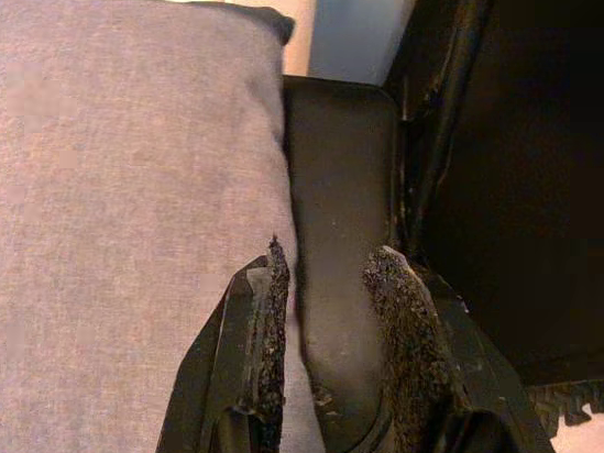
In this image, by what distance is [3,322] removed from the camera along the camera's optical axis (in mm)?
238

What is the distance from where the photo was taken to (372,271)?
0.378 ft

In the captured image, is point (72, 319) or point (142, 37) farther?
point (142, 37)

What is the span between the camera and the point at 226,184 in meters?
0.287

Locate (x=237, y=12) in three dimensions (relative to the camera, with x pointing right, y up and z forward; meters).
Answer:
(-0.054, 0.178, 0.363)

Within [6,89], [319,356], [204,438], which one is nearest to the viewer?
[204,438]

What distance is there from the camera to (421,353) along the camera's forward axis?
0.266 ft

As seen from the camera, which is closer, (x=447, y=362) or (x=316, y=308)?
(x=447, y=362)

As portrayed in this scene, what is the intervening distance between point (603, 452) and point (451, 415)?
0.879 meters

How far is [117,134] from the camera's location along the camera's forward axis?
0.278 meters

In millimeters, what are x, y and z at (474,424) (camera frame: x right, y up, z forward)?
(26, -30, 68)

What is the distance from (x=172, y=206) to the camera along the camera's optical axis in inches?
10.58

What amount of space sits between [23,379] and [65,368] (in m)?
0.023

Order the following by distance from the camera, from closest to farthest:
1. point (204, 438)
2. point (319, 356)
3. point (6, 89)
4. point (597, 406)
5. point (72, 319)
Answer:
point (204, 438) → point (72, 319) → point (6, 89) → point (319, 356) → point (597, 406)

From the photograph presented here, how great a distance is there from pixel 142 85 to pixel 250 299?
0.258 m

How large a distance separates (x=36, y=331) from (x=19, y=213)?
6.9 cm

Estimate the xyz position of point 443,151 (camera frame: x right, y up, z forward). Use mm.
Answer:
(124, 66, 390)

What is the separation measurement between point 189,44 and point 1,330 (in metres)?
0.224

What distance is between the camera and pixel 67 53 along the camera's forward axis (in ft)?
1.001

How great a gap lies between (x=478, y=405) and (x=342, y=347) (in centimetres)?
33.9

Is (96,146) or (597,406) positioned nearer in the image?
(96,146)

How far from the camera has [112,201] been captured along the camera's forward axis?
0.858 feet

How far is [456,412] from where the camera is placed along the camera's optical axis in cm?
6.8
